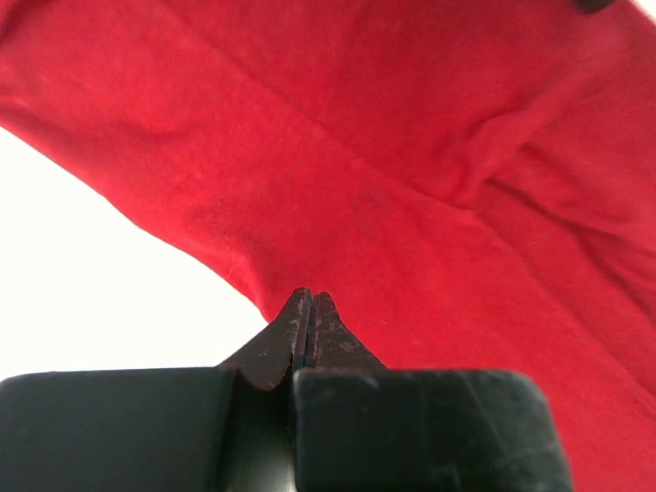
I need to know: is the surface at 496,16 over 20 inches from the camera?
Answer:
No
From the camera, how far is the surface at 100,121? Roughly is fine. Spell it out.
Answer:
Seven inches
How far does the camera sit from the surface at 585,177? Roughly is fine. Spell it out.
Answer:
Eight inches
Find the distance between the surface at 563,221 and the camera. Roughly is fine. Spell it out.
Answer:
Eight inches
